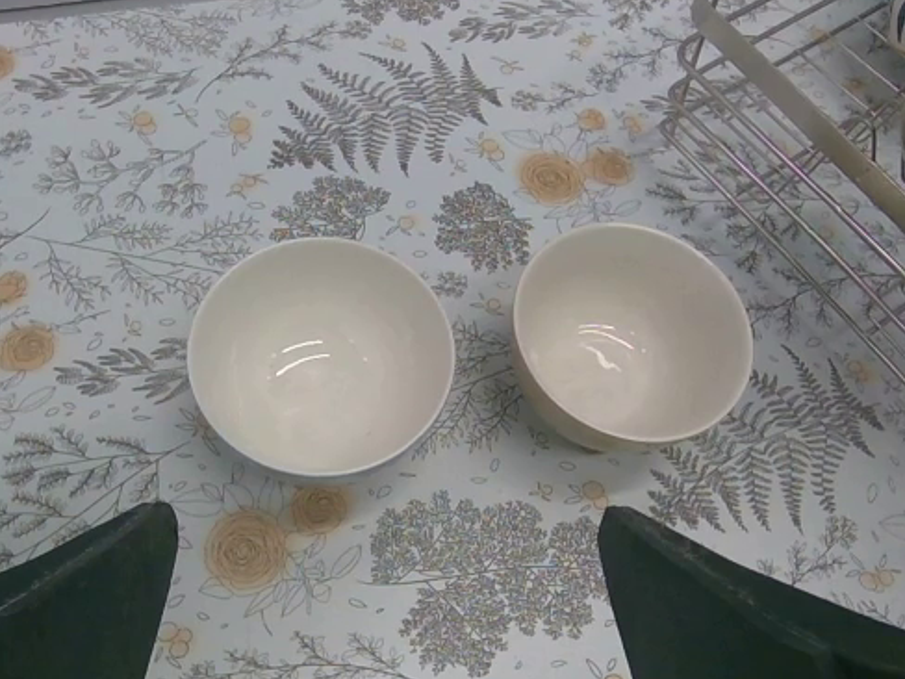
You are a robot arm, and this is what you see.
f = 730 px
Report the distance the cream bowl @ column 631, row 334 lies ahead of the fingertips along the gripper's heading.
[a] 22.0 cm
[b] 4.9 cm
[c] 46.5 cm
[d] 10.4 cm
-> [a]
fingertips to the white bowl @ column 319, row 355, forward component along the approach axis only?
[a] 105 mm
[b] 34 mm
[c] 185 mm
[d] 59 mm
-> [c]
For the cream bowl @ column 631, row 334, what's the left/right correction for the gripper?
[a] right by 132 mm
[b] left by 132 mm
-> [a]
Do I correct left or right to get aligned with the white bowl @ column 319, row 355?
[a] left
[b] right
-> [a]
